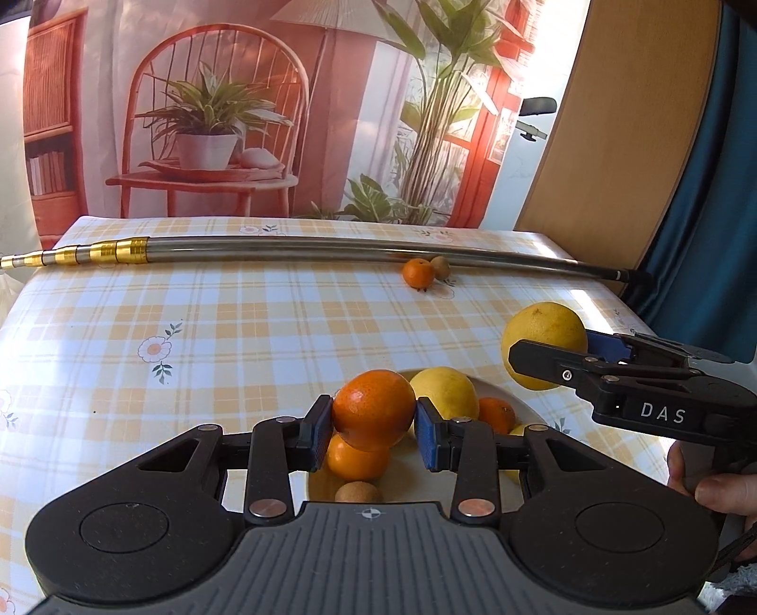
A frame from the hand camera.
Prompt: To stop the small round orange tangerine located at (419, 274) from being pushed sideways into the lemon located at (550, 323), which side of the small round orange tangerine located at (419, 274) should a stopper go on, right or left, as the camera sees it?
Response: right

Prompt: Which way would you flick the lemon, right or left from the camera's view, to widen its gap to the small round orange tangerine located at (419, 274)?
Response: right

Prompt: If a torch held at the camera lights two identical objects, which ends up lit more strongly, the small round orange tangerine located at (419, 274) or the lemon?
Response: the lemon

